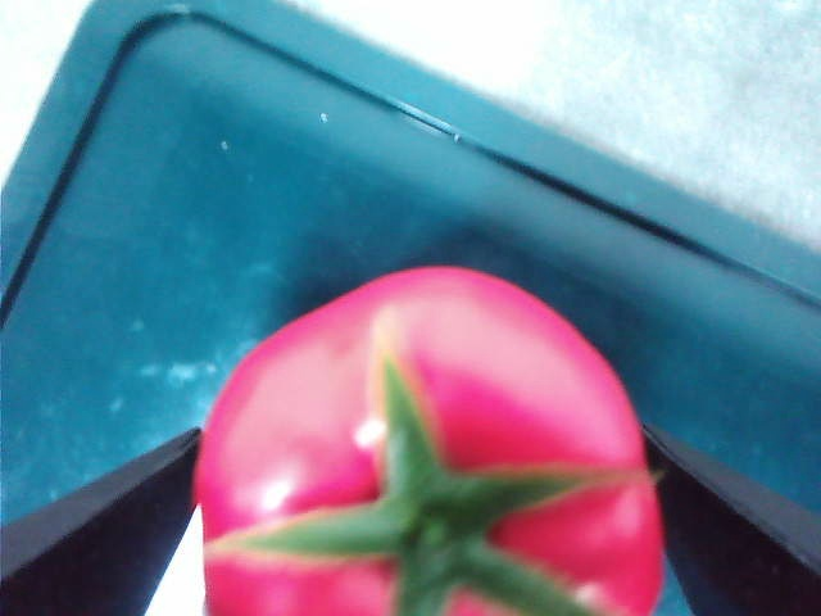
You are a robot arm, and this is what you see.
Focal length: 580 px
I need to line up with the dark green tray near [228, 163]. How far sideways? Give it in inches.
Left 1.9 inches
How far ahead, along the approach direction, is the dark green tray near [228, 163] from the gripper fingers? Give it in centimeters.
3.9 centimeters
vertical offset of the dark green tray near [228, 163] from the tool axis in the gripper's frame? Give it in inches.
Up 2.1 inches
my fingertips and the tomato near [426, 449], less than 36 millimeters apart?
No
